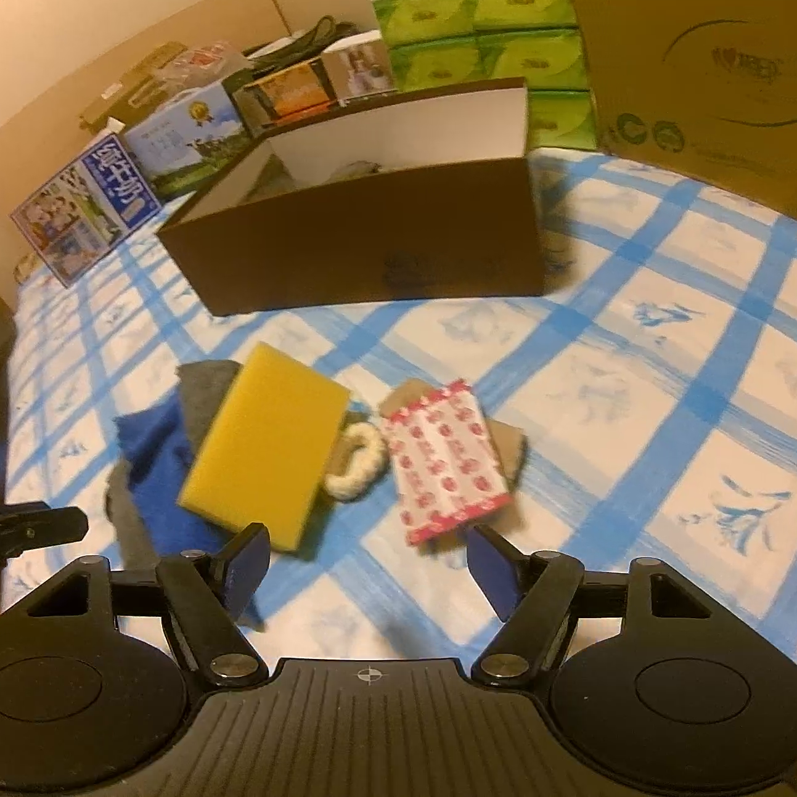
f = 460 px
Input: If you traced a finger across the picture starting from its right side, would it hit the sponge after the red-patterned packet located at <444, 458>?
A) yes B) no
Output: A) yes
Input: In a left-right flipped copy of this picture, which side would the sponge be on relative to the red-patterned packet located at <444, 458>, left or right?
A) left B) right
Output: B) right
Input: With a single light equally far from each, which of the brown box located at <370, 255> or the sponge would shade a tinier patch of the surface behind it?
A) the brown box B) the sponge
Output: B) the sponge
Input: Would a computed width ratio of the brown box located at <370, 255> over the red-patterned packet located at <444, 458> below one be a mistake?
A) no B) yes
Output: B) yes
